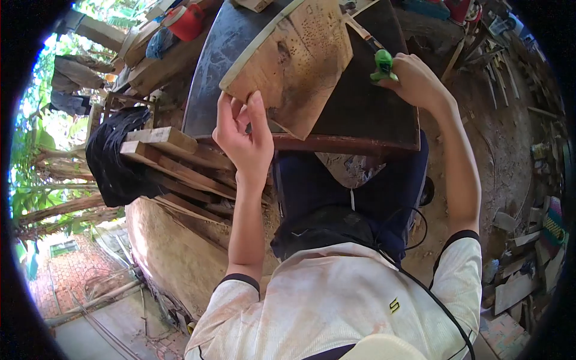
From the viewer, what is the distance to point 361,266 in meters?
0.333

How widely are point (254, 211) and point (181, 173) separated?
383 mm

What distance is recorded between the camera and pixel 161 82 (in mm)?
996

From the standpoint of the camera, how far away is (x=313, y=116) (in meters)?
0.357

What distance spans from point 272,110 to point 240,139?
68mm

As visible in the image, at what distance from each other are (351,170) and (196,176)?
0.836 metres

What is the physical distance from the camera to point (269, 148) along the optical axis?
9.80 inches

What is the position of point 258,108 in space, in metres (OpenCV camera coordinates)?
(-0.041, -0.097, 0.213)

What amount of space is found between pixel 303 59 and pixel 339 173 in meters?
0.882

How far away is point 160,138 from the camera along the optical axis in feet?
1.140

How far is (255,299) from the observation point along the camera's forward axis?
0.307 metres

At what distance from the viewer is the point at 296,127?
0.327 meters

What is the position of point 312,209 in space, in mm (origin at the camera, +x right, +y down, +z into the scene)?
(59, 65, 510)

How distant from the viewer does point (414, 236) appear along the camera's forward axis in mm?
1002

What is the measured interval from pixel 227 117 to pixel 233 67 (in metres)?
0.064

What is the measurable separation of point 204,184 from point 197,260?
101.9cm

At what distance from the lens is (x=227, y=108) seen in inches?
8.01

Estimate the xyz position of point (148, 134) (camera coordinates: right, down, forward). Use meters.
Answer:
(-0.378, -0.136, 0.364)
